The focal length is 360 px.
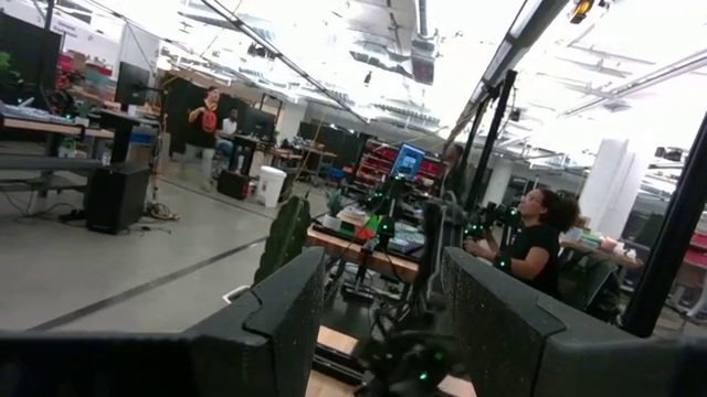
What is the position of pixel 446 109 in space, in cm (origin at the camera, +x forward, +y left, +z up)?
(533.0, -135.8, 137.1)

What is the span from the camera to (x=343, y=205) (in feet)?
7.399

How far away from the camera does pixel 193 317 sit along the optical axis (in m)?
2.422

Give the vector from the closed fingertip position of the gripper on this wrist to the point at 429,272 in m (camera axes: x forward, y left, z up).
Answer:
(0.594, -0.134, -0.122)

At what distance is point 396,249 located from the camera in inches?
78.92

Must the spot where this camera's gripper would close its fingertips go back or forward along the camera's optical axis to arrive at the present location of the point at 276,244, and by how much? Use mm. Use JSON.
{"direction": "forward", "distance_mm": 545}

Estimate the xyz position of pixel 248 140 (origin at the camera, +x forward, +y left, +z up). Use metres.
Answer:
(5.784, 1.745, 0.986)

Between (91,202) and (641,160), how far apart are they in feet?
20.034

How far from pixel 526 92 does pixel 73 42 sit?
6046mm

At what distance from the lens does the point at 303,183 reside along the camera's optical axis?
568.1 cm

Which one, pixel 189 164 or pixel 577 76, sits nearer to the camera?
pixel 577 76

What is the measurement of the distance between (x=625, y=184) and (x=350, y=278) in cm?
375.1

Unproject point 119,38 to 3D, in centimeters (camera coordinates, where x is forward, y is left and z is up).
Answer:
(492.5, 328.6, 228.0)

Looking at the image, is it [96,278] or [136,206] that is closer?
[96,278]

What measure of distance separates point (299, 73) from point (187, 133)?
6.643ft

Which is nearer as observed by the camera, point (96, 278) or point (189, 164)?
point (96, 278)

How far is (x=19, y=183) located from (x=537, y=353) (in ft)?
14.476

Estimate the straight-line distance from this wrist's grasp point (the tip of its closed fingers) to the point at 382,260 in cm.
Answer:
170.3

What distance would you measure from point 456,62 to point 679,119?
2813 mm

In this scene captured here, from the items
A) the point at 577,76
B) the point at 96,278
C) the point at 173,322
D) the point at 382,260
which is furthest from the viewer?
the point at 577,76

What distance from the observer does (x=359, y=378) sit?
2.416ft

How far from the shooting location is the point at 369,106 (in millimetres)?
5543

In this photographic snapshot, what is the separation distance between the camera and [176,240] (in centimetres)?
358.4

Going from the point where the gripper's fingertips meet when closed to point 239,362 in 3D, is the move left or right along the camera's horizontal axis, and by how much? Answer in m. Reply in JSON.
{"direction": "left", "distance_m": 0.025}

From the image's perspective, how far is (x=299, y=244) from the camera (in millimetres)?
669

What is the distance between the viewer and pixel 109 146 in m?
3.831

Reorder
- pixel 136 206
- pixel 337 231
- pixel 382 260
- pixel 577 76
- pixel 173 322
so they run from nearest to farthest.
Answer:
pixel 382 260
pixel 337 231
pixel 173 322
pixel 136 206
pixel 577 76
